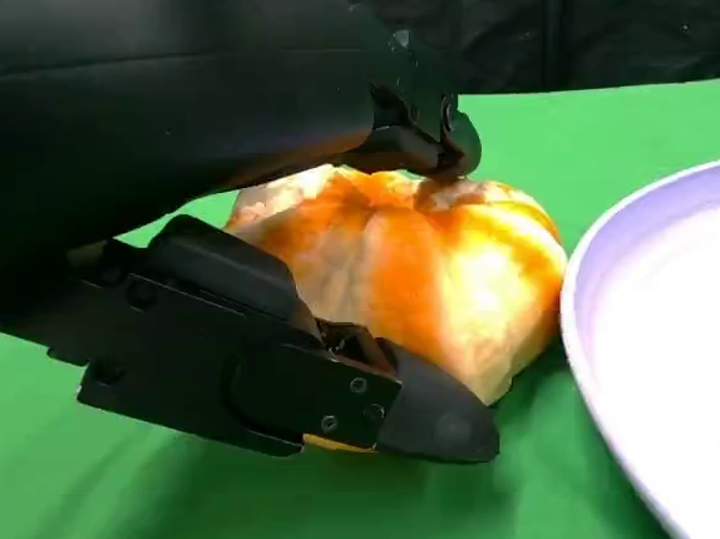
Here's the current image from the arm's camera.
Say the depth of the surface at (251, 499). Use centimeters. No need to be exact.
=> 13
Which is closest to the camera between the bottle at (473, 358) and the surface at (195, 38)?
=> No bottle in view.
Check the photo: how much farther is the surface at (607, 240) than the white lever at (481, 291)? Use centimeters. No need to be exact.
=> Not in view.
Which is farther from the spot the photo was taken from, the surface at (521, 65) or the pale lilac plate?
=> surface at (521, 65)
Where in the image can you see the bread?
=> (439, 275)
